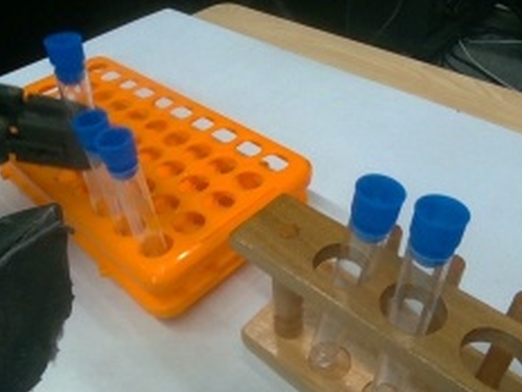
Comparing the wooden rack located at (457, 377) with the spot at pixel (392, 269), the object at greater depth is the spot at pixel (392, 269).
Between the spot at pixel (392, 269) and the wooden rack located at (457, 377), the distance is 2 inches.
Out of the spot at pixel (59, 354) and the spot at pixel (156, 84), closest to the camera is the spot at pixel (59, 354).
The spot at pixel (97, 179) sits 10 inches from the camera.
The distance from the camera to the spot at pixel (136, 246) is 10 inches.
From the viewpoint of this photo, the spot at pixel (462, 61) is 70 inches away.
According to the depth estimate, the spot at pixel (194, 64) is 20 inches from the camera.
